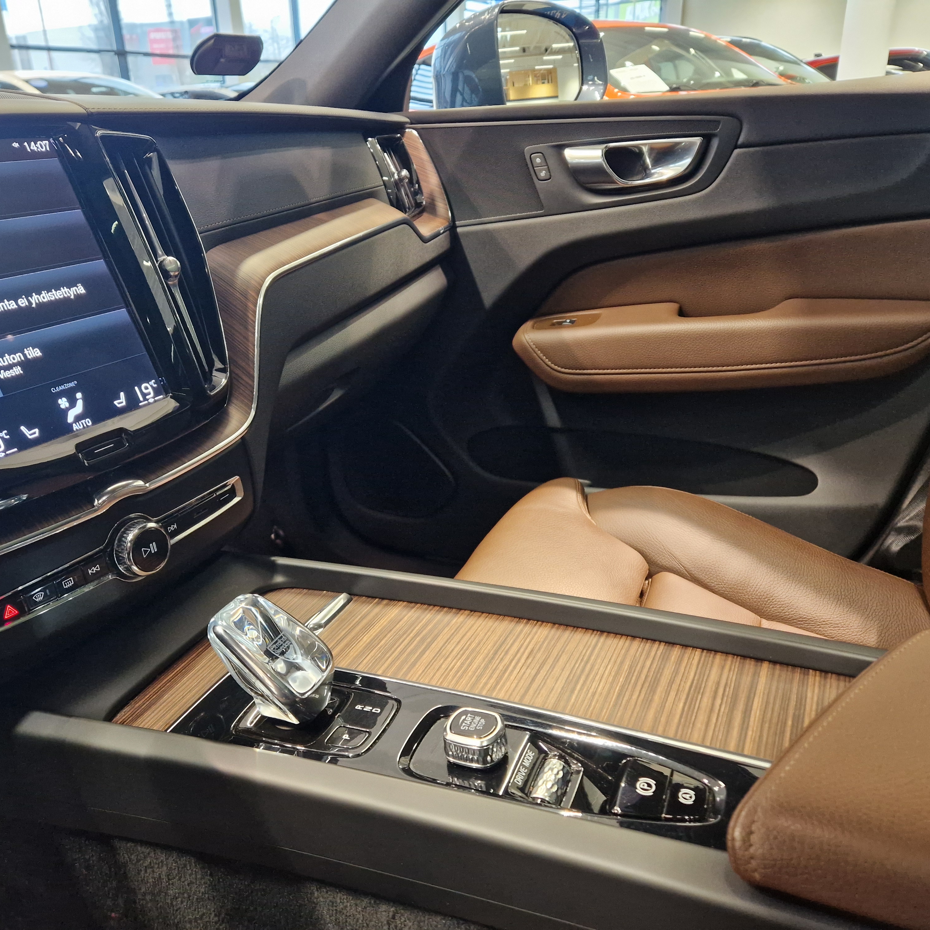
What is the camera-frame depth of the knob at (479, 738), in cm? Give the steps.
Opposite edges: (443, 737), (506, 737)
Real size across the view ~ 3.2 cm
Size in the image = 506 - 443 = 63 px
Focal length ~ 820 px
Distance from the camera = focal length * real size / size in the image = 820 * 3.2 / 63 = 41.7 cm
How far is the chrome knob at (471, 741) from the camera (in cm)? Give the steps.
Opposite edges: (443, 738), (506, 738)
Real size across the view ~ 3.2 cm
Size in the image = 506 - 443 = 63 px
Distance from the camera = focal length * real size / size in the image = 820 * 3.2 / 63 = 41.7 cm
